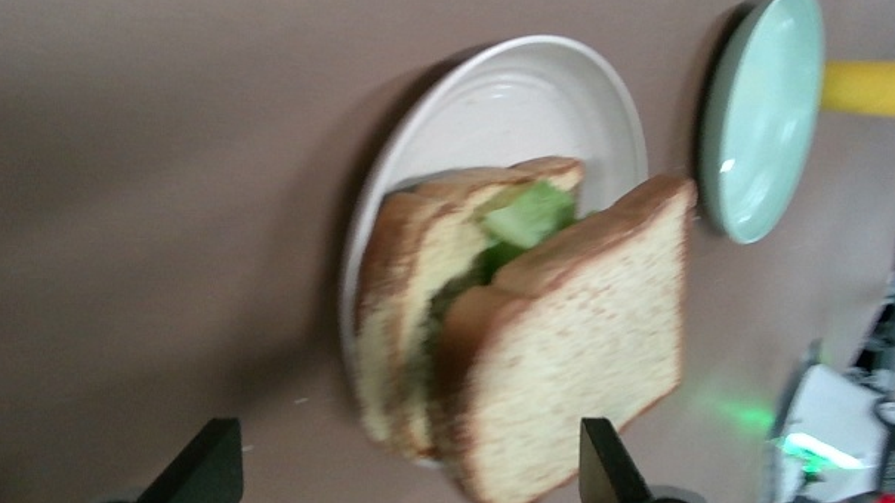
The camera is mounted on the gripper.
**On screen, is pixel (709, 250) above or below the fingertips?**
Above

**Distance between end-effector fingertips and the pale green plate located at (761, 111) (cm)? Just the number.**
43.9

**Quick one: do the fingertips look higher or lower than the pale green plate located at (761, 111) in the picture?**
Lower

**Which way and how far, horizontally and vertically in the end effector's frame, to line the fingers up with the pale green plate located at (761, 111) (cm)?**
27.1 right, 12.0 up

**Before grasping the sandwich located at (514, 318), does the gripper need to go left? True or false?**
False

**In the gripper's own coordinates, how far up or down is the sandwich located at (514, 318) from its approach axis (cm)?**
2.6 up

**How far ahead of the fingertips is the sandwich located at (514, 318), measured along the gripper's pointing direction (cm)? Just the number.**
2.6

